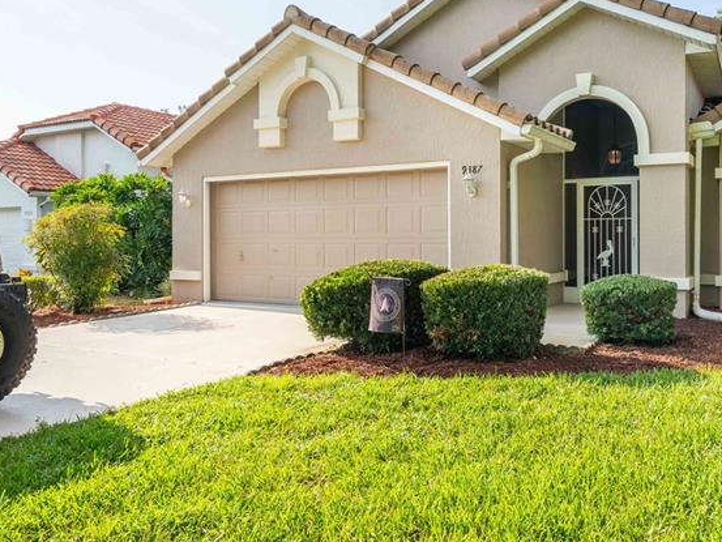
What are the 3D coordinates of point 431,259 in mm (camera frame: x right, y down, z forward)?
(1295, -219, 10756)

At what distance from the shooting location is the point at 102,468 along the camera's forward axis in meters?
4.51

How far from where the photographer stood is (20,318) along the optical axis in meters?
6.12

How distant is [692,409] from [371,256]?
24.3 feet

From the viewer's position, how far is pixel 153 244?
668 inches

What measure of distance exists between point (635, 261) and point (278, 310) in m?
6.82

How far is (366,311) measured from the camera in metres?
7.63

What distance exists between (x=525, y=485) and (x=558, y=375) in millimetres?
2726

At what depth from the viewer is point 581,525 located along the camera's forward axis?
311 cm

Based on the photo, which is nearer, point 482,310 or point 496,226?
point 482,310

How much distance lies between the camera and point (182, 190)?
14.1 m

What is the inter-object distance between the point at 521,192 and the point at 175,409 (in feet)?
22.0

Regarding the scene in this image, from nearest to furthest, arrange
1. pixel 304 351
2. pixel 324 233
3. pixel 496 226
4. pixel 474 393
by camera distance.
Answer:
1. pixel 474 393
2. pixel 304 351
3. pixel 496 226
4. pixel 324 233

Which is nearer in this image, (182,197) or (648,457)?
(648,457)

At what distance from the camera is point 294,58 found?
1200 cm

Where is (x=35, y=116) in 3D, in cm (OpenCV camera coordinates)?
(-1194, -590, 2526)

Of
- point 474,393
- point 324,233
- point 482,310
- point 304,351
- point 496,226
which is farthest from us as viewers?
point 324,233

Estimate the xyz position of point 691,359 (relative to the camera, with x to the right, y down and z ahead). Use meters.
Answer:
(3.88, 1.06, 6.63)

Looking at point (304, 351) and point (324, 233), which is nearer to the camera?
point (304, 351)

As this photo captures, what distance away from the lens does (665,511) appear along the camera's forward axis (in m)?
3.18

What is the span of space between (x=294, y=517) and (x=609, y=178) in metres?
9.76

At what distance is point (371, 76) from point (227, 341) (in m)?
5.37

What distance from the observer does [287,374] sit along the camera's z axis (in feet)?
22.8
